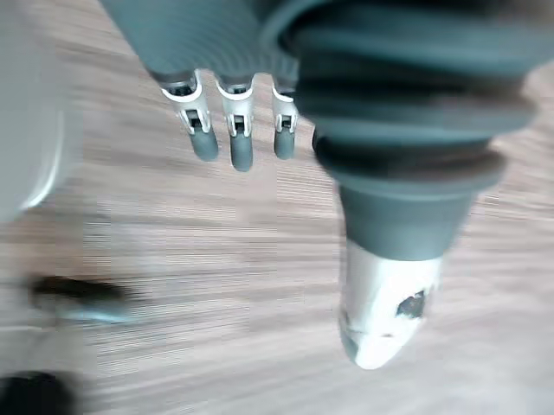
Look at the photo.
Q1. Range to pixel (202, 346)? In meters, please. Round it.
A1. Around 0.56 m.

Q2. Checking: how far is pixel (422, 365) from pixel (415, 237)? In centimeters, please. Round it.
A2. Around 104 cm.

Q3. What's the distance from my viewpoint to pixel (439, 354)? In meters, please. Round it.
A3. Around 0.91 m.

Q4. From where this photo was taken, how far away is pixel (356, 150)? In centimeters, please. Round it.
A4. Around 6 cm.

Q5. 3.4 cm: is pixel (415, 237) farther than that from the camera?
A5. Yes.

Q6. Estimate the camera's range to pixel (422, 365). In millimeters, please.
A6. Around 871 mm.

